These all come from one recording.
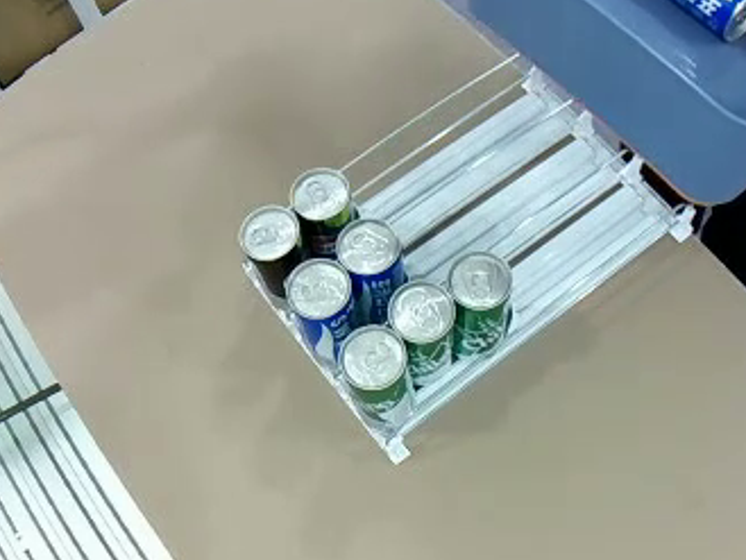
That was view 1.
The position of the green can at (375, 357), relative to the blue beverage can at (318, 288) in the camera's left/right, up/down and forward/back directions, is 4.7 cm right, 5.4 cm down and 1.6 cm back.
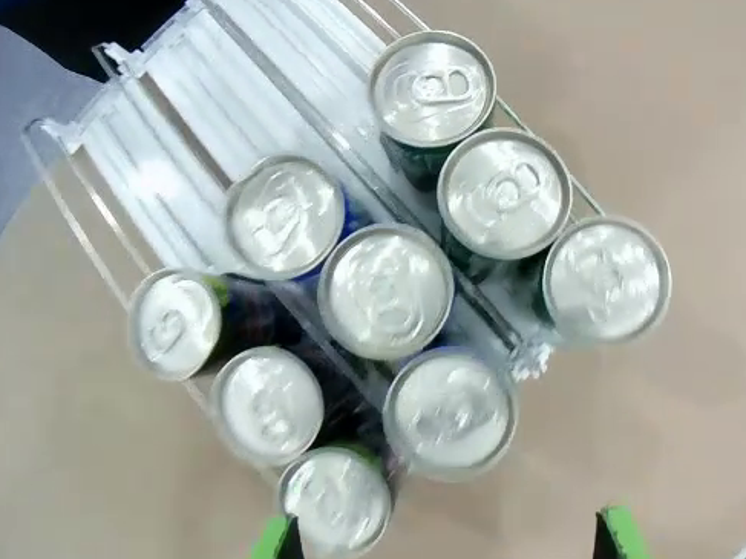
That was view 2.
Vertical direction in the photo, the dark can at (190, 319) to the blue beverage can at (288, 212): up.
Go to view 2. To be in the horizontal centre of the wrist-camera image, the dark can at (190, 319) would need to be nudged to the right.
